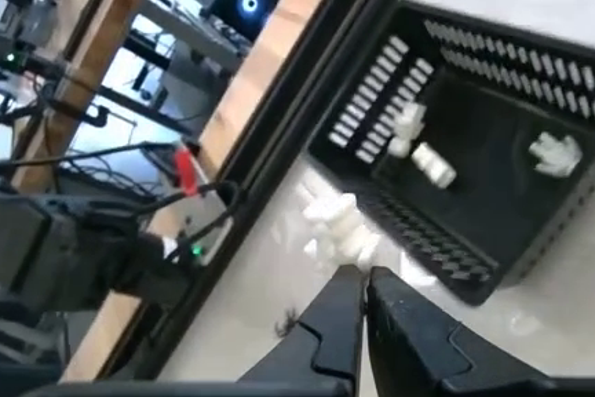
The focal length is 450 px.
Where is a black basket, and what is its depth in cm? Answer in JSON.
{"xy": [511, 84], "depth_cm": 24.2}
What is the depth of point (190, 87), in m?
2.091
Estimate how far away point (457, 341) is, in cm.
7.0
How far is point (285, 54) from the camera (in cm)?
44.0
